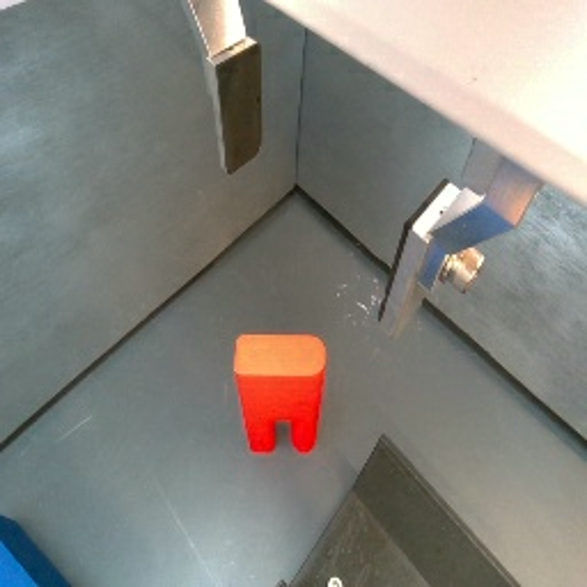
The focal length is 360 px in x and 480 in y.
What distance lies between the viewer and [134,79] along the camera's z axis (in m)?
0.310

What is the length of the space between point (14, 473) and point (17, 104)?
0.213m

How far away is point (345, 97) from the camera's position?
373 millimetres

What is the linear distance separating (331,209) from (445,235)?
0.285 m

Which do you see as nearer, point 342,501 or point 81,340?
point 342,501

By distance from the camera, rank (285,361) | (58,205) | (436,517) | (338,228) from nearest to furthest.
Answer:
(285,361), (436,517), (58,205), (338,228)

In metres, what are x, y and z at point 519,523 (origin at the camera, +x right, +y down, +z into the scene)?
(0.168, 0.123, 0.256)

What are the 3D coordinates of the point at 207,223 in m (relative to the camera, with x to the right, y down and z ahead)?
(-0.078, -0.054, 0.355)

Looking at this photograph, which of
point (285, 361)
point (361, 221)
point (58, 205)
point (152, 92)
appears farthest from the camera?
point (361, 221)

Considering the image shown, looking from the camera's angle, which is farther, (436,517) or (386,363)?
(386,363)

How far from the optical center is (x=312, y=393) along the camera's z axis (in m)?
0.213

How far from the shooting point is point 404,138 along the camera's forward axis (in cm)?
34.2

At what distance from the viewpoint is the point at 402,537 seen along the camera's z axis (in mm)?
242

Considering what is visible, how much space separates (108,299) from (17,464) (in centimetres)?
11.6

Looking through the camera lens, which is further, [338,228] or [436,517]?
[338,228]

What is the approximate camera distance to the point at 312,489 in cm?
26.9

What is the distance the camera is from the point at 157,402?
0.300 meters

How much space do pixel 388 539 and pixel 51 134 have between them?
344 mm

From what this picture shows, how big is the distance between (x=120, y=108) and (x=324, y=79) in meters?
0.207

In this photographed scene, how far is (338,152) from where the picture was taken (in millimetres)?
378

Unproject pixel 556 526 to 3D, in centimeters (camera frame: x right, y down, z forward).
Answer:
(19.3, 12.4, 25.6)

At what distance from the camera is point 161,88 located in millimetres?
323

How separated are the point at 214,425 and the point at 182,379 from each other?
0.044 meters
